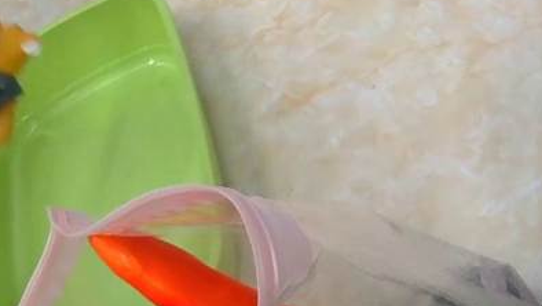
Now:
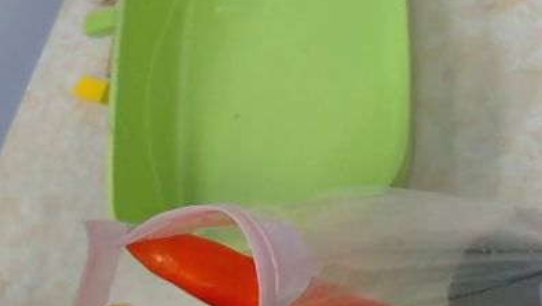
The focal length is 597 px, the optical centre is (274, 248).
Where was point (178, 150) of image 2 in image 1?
[18, 291]
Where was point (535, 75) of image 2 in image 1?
[328, 162]
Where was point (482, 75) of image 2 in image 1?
[285, 170]
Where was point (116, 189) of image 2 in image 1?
out of view
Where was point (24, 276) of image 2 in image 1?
out of view
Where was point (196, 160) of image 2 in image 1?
hidden
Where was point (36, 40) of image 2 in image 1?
out of view
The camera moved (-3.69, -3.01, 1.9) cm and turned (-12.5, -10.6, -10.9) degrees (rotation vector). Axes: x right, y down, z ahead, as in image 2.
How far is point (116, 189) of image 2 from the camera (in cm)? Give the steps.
Same point in image 1: out of view, so can't triangulate
Depth ≈ 53.1 cm
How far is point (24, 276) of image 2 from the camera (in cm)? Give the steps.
Same point in image 1: out of view, so can't triangulate
Depth ≈ 68.7 cm
